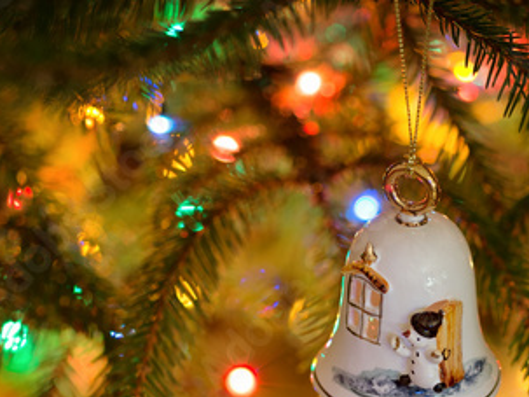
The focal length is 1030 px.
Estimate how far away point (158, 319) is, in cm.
33.0
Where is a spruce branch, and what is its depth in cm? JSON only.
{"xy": [156, 355], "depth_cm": 32.8}
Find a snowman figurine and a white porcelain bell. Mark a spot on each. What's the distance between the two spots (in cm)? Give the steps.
Snowman figurine: at (421, 350), depth ≈ 31.6 cm
White porcelain bell: at (409, 320), depth ≈ 31.6 cm
Difference across the image ≈ 1.0 cm
Depth difference = 31.6 - 31.6 = 0.0 cm
Straight-line distance = √(difference across the image² + depth difference²) = √(1.0² + 0.0²) = 1.0 cm
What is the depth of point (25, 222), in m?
0.372
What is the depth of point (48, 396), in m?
0.374
